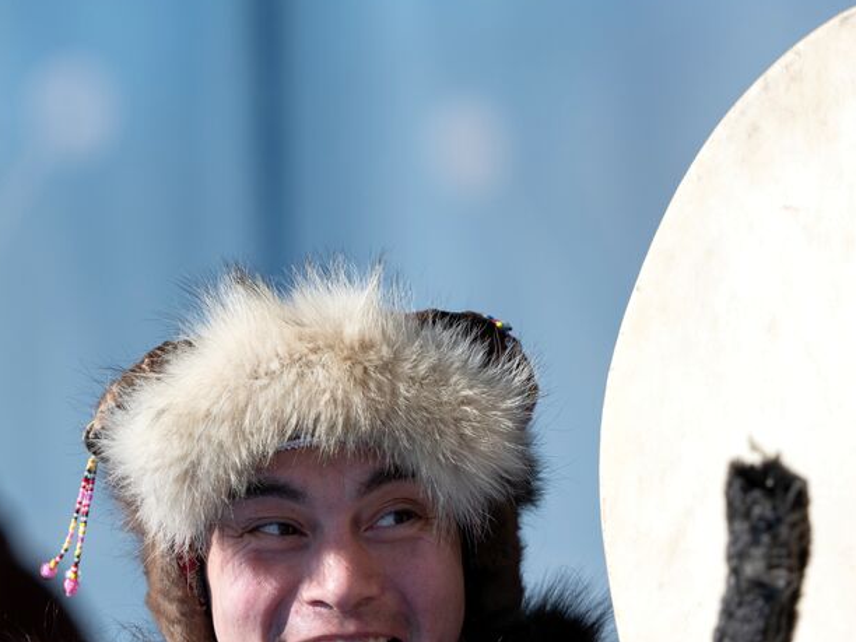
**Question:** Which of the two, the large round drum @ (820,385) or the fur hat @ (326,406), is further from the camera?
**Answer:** My answer is the fur hat.

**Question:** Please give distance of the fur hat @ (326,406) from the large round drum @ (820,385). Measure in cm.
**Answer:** roughly 38.8 centimetres

